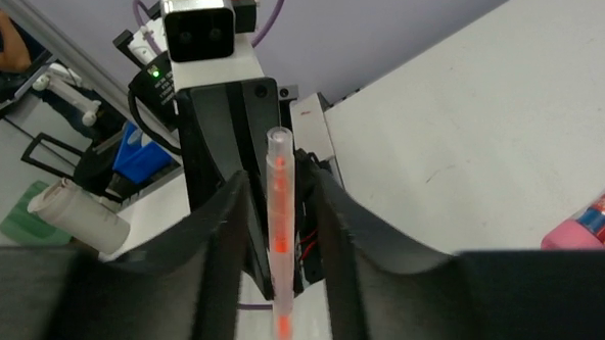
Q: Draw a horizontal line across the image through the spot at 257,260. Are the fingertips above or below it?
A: In the image, the fingertips are above the spot at 257,260.
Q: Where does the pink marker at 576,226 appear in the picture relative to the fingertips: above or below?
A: The pink marker at 576,226 appears below the fingertips in the picture.
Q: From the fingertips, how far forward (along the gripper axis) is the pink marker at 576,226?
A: That'd be 74 millimetres.
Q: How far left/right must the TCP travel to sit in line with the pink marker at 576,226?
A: Close to 263 millimetres to the right.
